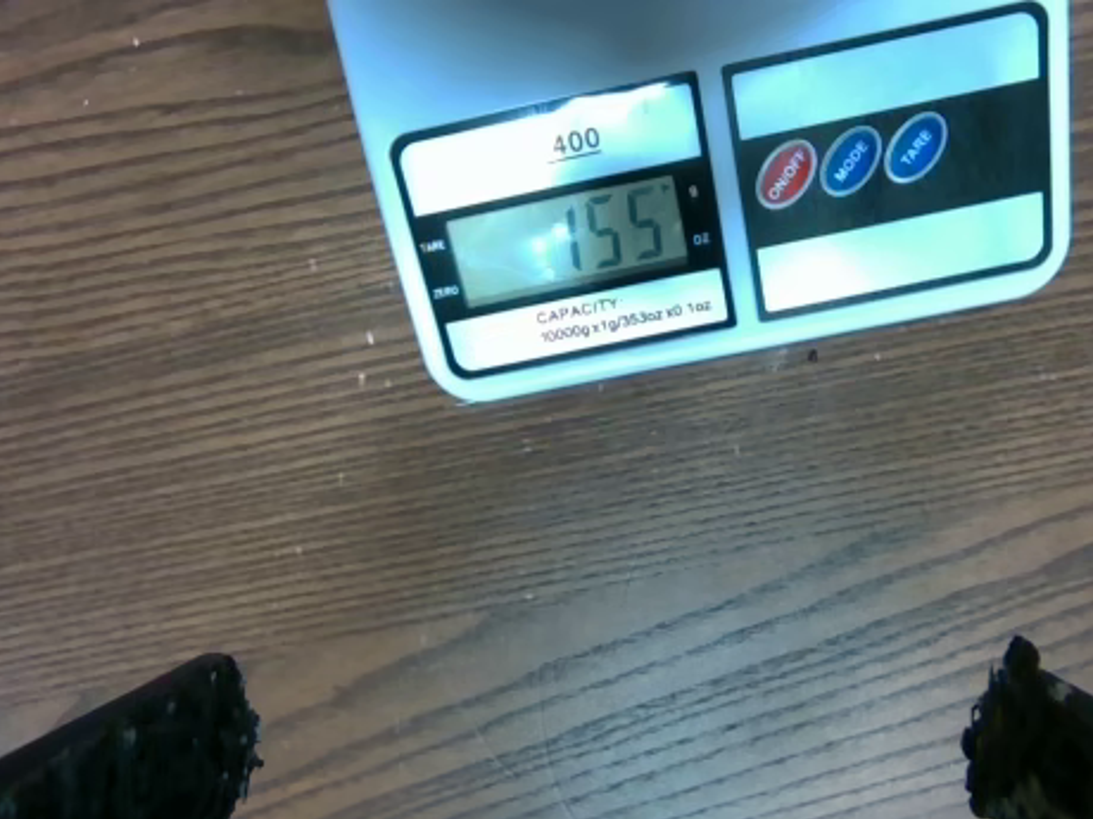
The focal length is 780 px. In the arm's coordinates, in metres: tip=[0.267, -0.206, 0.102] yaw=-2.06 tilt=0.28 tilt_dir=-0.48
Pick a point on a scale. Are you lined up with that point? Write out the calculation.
Scale: at (699, 179)
Where the gripper would land: (629, 483)
Error right in the picture ≈ 0.015 m
Error up in the picture ≈ 0.074 m
Picture right, in the arm's axes = (cos(yaw), sin(yaw)) = (cos(-2.06), sin(-2.06)) = (-0.470, -0.883)
Picture up, in the arm's axes = (-sin(yaw), cos(yaw)) = (0.883, -0.470)
Move = error right × picture right + error up × picture up = 0.015 × (-0.470, -0.883) + 0.074 × (0.883, -0.470) = (0.058, -0.048) m
Target = tip + move = (0.267, -0.206) + (0.058, -0.048) = (0.325, -0.254) m
Distance to move = √(0.058² + (-0.048)²) = 0.075 m
Lined up (within 0.02 m)? 0.075 ≥ 0.02, so no
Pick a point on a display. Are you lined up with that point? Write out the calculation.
Display: at (557, 245)
Where the gripper would land: (629, 483)
Error right in the picture ≈ -0.016 m
Error up in the picture ≈ 0.060 m
Picture right, in the arm's axes = (cos(yaw), sin(yaw)) = (cos(-2.06), sin(-2.06)) = (-0.470, -0.883)
Picture up, in the arm's axes = (-sin(yaw), cos(yaw)) = (0.883, -0.470)
Move = error right × picture right + error up × picture up = -0.016 × (-0.470, -0.883) + 0.060 × (0.883, -0.470) = (0.060, -0.014) m
Target = tip + move = (0.267, -0.206) + (0.060, -0.014) = (0.327, -0.220) m
Distance to move = √(0.060² + (-0.014)²) = 0.062 m
Lined up (within 0.02 m)? 0.062 ≥ 0.02, so no
